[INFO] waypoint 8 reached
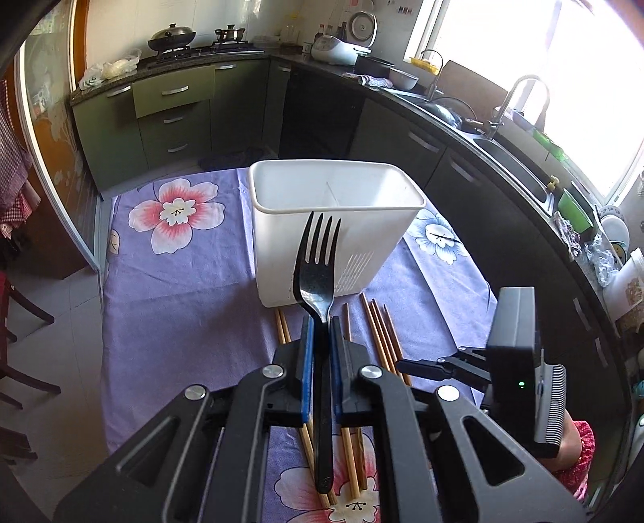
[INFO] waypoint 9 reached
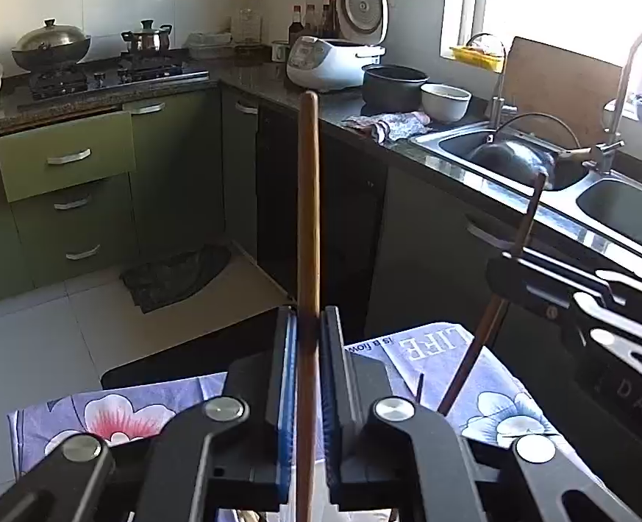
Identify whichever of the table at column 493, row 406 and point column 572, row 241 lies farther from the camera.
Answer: point column 572, row 241
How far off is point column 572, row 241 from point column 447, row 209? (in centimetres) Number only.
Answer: 30.1
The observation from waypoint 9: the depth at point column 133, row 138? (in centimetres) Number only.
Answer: 147.8
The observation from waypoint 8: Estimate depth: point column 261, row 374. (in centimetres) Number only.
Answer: 7.5
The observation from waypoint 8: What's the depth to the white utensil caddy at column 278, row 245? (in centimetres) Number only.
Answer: 18.6
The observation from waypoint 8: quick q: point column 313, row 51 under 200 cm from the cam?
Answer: Yes
